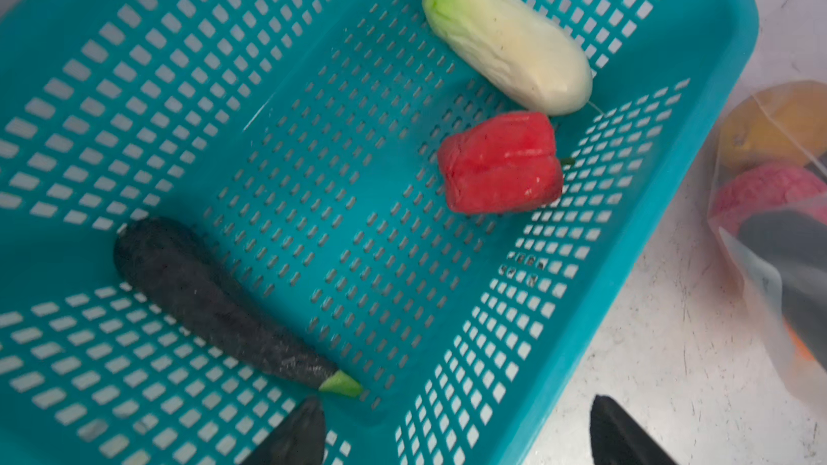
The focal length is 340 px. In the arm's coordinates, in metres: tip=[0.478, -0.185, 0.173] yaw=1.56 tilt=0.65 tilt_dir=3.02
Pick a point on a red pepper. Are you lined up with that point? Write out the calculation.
Red pepper: at (499, 164)
Spot straight below the gripper: (441, 343)
Gap right in the image ≈ 0.033 m
Gap up in the image ≈ 0.102 m
Image right, in the arm's axes = (cos(yaw), sin(yaw)) = (cos(1.56), sin(1.56)) = (0.011, 1.000)
Image up, in the arm's axes = (-sin(yaw), cos(yaw)) = (-1.000, 0.011)
Move = gap right × image right + gap up × image up = 0.033 × (0.011, 1.000) + 0.102 × (-1.000, 0.011) = (-0.102, 0.034) m
New position = tip + move = (0.478, -0.185) + (-0.102, 0.034) = (0.376, -0.151) m
Length of the move = √((-0.102)² + 0.034²) = 0.108 m
Lined up (within 0.02 m)? 0.108 ≥ 0.02, so no
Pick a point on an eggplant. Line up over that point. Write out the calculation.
Eggplant: at (163, 261)
Spot straight below the gripper: (441, 343)
Gap right in the image ≈ -0.160 m
Gap up in the image ≈ 0.049 m
Image right, in the arm's axes = (cos(yaw), sin(yaw)) = (cos(1.56), sin(1.56)) = (0.011, 1.000)
Image up, in the arm's axes = (-sin(yaw), cos(yaw)) = (-1.000, 0.011)
Move = gap right × image right + gap up × image up = -0.160 × (0.011, 1.000) + 0.049 × (-1.000, 0.011) = (-0.051, -0.159) m
New position = tip + move = (0.478, -0.185) + (-0.051, -0.159) = (0.427, -0.344) m
Length of the move = √((-0.051)² + (-0.159)²) = 0.167 m
Lined up already (within 0.02 m)? 0.167 ≥ 0.02, so no
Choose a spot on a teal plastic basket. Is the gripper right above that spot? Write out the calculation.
Teal plastic basket: at (201, 89)
Spot straight below the gripper: (441, 343)
Gap right in the image ≈ -0.144 m
Gap up in the image ≈ 0.143 m
Image right, in the arm's axes = (cos(yaw), sin(yaw)) = (cos(1.56), sin(1.56)) = (0.011, 1.000)
Image up, in the arm's axes = (-sin(yaw), cos(yaw)) = (-1.000, 0.011)
Move = gap right × image right + gap up × image up = -0.144 × (0.011, 1.000) + 0.143 × (-1.000, 0.011) = (-0.145, -0.142) m
New position = tip + move = (0.478, -0.185) + (-0.145, -0.142) = (0.333, -0.327) m
Length of the move = √((-0.145)² + (-0.142)²) = 0.203 m
Lined up (within 0.02 m)? 0.203 ≥ 0.02, so no
